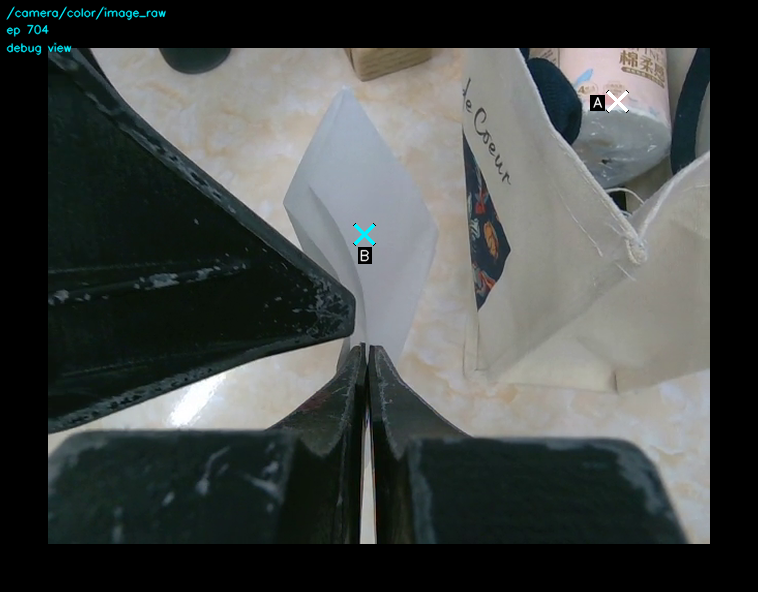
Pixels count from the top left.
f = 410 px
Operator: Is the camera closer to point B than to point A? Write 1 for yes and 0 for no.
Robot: 1
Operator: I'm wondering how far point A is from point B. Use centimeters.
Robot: 23.6 cm
